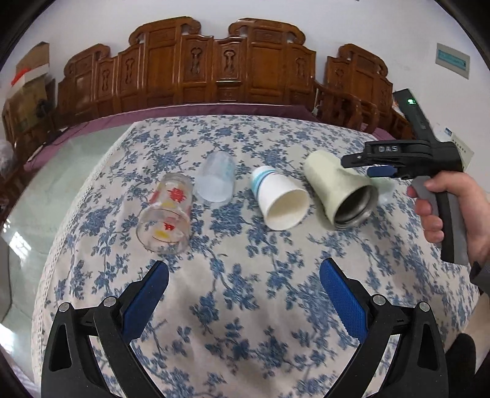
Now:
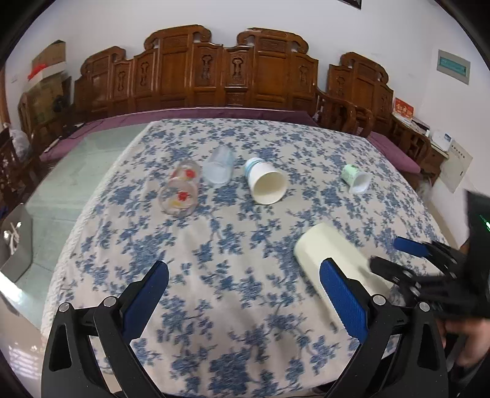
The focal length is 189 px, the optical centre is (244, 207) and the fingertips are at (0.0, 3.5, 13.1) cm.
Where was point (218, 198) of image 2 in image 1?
[218, 225]
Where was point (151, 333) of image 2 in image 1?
out of view
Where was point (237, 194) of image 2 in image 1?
[242, 217]
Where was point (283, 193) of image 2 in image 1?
[303, 213]
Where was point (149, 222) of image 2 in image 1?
[128, 264]
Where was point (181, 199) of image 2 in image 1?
[168, 228]
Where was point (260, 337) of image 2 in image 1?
out of view
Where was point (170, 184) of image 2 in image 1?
[149, 213]
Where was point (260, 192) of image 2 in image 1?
[274, 214]
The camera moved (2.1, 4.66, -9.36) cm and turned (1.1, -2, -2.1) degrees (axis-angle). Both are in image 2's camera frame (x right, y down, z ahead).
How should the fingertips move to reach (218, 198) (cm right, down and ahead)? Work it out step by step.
Same point in image 1: (218, 225)
Lens distortion: small
With the camera's turn undone = (218, 225) rotated by (-1.1, 2, 2.1) degrees = (224, 228)
Disparity in y = 228 - 198 = 30 px
Pixels from centre = 228 - 207 = 21 px
Depth = (focal length * move down - pixels from centre * move ahead) / disparity = (189 * 4.66 - 21 * (-9.36)) / 30 = (880.74 - (-196.56)) / 30 = 1077.3 / 30 = 35.9 cm
Right of the camera = (x - centre x) * depth / focal length = (218 - 244) * 35.9 / 189 = -4.9 cm
Down from the camera = (y - centre y) * depth / focal length = (198 - 207) * 35.9 / 189 = -1.7 cm
From the fingertips = (right, down, depth) - fingertips = (-4.9, -1.7, 35.9) - (0.0, 3.5, 13.1) = (-4.9, -5.2, 22.8) cm
Between the fingers? no
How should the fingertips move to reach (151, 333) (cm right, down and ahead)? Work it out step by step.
Same point in image 1: out of view, so can't triangulate
Estimated depth ~ 18.1 cm
Right of the camera ~ -12.1 cm
Down from the camera ~ 16.2 cm
From the fingertips = (right, down, depth) - fingertips = (-12.1, 16.2, 18.1) - (0.0, 3.5, 13.1) = (-12.1, 12.7, 5.0) cm
Between the fingers? no
